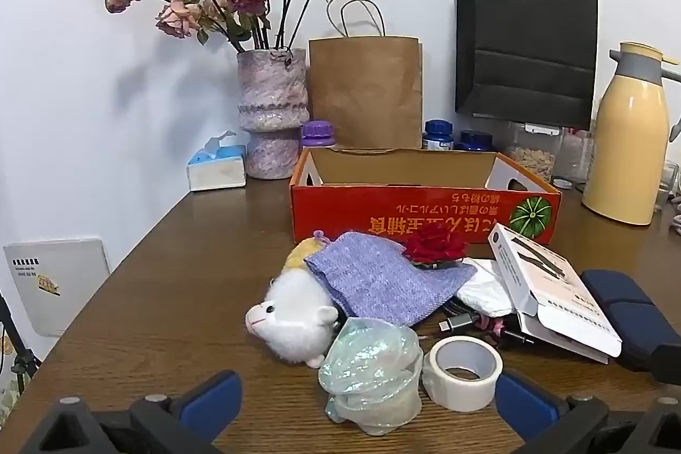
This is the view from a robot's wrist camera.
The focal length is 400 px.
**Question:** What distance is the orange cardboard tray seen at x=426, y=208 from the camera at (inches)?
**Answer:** Estimated at 17.1 in.

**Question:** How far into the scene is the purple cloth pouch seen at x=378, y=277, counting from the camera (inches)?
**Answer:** Roughly 11.7 in.

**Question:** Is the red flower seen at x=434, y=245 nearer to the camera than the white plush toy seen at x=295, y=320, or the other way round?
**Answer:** The white plush toy, it seems.

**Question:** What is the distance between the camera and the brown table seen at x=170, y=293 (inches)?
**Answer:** 14.0 in or so.

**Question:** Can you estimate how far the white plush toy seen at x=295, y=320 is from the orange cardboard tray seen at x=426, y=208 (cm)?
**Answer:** Around 23.2 cm, point to point.

